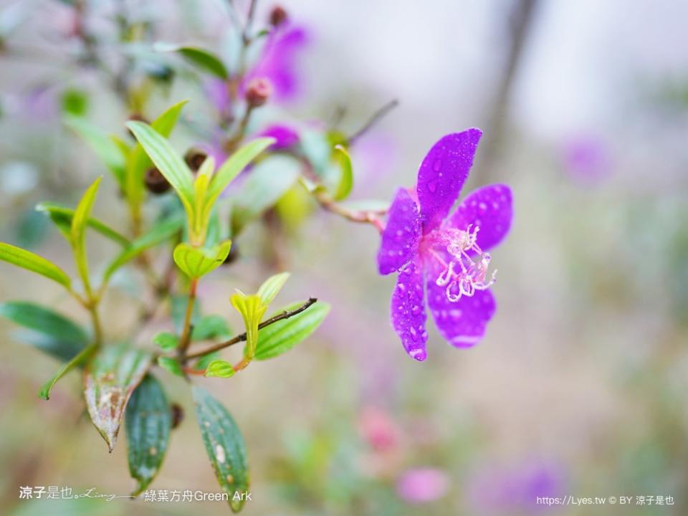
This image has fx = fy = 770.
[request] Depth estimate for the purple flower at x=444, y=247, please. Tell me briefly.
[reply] I'd estimate 18.9cm.
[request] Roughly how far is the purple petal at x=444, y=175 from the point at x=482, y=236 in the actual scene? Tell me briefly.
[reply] approx 2.7cm
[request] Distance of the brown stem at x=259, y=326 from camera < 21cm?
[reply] Yes
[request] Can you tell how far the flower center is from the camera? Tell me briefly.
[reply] About 18.4cm from the camera.
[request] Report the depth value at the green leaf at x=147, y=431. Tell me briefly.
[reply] Close to 17.6cm.
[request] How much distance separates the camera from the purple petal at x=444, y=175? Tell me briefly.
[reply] About 17.5cm.
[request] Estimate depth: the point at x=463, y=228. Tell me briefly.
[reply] Around 19.3cm.
